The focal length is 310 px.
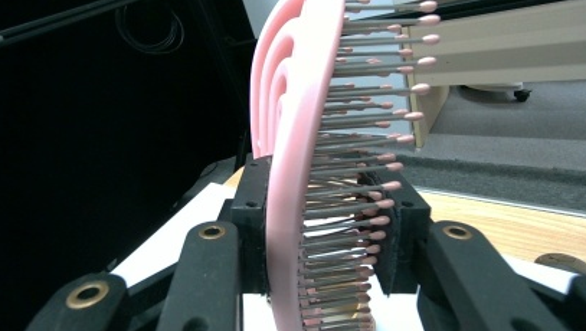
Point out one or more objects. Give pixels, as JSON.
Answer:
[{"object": "bristles", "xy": [360, 169]}]

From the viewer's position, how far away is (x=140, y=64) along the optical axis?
1.323 metres

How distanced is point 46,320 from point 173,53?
1547mm

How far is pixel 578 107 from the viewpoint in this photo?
4.689 feet

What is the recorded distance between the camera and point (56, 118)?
1.083 meters

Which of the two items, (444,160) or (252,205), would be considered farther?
(444,160)

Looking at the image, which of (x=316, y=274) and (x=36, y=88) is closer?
(x=316, y=274)

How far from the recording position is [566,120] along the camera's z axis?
1.384 m

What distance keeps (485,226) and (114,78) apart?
1351mm

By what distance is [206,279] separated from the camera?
0.186ft

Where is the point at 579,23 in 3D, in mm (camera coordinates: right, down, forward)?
(896, -444, 980)

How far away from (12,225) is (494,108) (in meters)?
2.110

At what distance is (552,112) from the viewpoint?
4.766 ft

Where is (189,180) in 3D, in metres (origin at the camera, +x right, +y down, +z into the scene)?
(-0.551, 0.080, 1.659)

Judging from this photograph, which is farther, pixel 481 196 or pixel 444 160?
pixel 444 160

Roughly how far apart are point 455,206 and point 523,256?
0.329 ft

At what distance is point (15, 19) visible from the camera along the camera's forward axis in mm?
953

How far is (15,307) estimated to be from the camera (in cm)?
105.0
